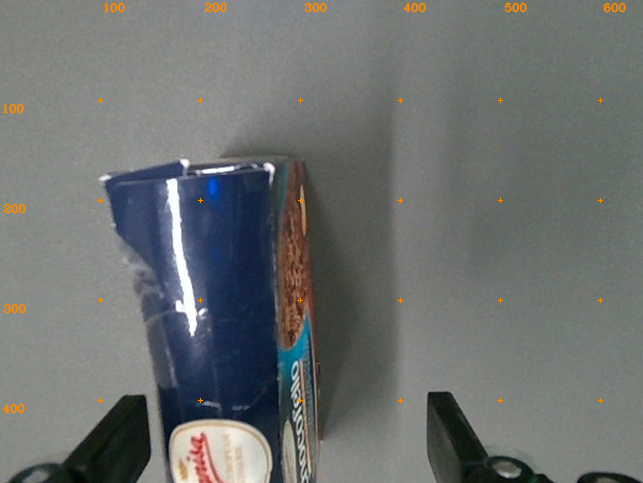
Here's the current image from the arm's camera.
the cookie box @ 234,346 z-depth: 12.1 centimeters
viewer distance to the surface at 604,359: 22.8 centimeters
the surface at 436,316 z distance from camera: 22.7 centimeters
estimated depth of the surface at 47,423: 25.3 centimeters
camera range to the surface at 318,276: 22.4 centimeters
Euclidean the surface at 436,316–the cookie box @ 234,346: 13.2 centimeters
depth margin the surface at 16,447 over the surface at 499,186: 4.8 centimeters
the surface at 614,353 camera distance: 22.7 centimeters
